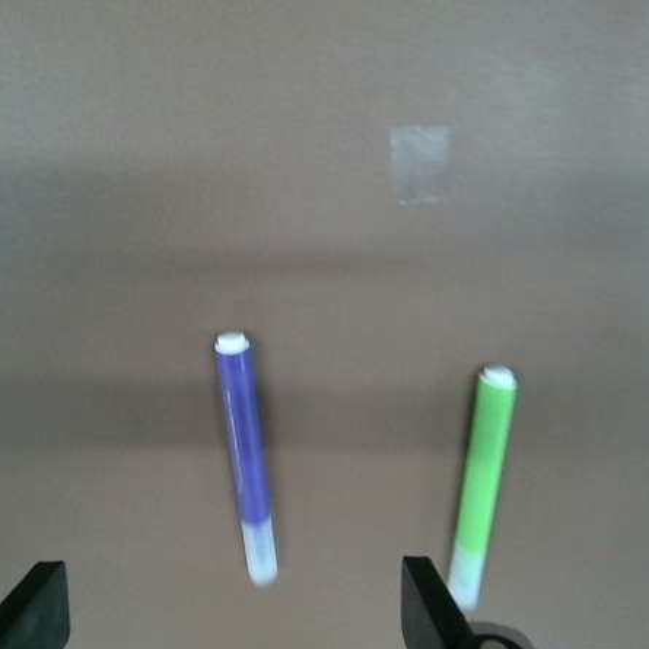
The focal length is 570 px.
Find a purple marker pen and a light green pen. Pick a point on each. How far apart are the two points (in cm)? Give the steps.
Purple marker pen: pixel (234, 356), depth ~ 24.9 cm
Light green pen: pixel (496, 387), depth ~ 25.6 cm
Difference in the image plane ~ 12.0 cm
Depth difference = 25.6 - 24.9 = 0.7 cm
Total distance = sqrt(difference in the image plane**2 + depth difference**2) = sqrt(12.0**2 + 0.7**2) = 12.0 cm
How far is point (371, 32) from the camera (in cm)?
21.5
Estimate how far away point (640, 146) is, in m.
0.230
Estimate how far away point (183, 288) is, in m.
0.248
